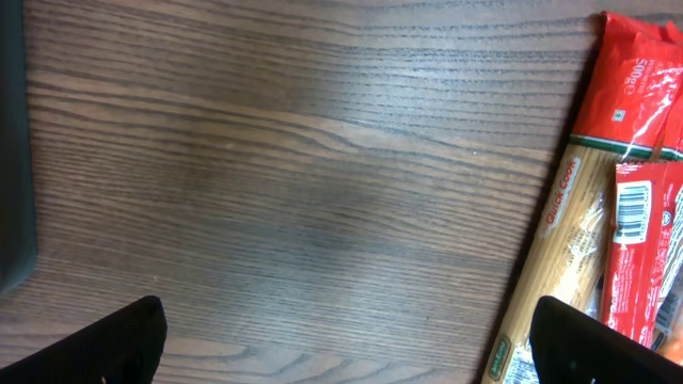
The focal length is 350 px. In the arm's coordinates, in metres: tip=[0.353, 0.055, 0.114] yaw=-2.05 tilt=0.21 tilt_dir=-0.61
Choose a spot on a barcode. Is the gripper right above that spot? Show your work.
Barcode: pixel (634, 192)
Going straight down, the gripper lands at: (336, 199)
Gap right in the image ≈ 0.151 m
Gap up in the image ≈ 0.015 m
Image right, in the arm's axes = (cos(yaw), sin(yaw)) = (cos(-2.05), sin(-2.05)) = (-0.461, -0.887)
Image up, in the arm's axes = (-sin(yaw), cos(yaw)) = (0.887, -0.461)
Move = gap right × image right + gap up × image up = 0.151 × (-0.461, -0.887) + 0.015 × (0.887, -0.461) = (-0.056, -0.141) m
Goal = tip + move = (0.353, 0.055) + (-0.056, -0.141) = (0.297, -0.086) m
Distance to move = √((-0.056)² + (-0.141)²) = 0.152 m
Lined up (within 0.02 m)? 0.152 ≥ 0.02, so no
